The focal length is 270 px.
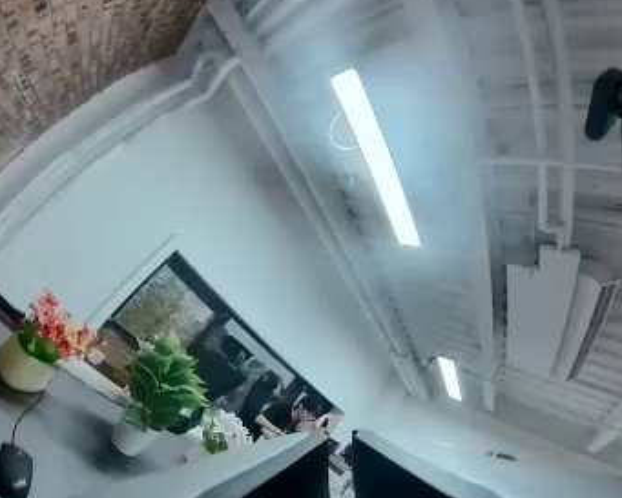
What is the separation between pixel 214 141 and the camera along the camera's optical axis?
2.500 metres

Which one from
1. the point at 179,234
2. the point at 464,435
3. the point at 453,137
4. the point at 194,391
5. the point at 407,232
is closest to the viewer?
the point at 194,391

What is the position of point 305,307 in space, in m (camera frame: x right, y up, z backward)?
(-0.075, -0.719, -3.378)

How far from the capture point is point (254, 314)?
9.660 feet

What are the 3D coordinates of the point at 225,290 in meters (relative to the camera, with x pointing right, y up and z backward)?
(-0.864, -0.402, -2.725)

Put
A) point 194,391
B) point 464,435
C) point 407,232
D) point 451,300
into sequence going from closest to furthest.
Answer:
point 194,391, point 407,232, point 451,300, point 464,435

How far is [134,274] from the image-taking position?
2158 millimetres

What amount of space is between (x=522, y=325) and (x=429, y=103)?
1.998m

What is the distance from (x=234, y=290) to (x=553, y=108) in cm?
294.1

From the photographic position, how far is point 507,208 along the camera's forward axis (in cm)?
179.1

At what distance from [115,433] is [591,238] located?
2661mm

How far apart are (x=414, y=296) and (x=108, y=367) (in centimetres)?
350.2

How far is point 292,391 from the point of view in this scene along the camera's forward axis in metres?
3.476

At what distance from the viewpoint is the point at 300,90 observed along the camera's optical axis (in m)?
2.496

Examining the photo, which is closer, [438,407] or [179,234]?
[179,234]

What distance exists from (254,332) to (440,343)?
272.8cm

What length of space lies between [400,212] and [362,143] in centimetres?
52.3

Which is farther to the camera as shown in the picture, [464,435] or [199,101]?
[464,435]

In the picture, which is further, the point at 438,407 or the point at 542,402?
the point at 438,407

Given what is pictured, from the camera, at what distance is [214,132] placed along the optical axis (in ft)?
8.175

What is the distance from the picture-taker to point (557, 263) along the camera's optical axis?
4.643ft

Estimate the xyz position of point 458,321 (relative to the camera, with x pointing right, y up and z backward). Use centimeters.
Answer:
(183.8, -86.9, -304.3)

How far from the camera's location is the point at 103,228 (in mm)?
1990
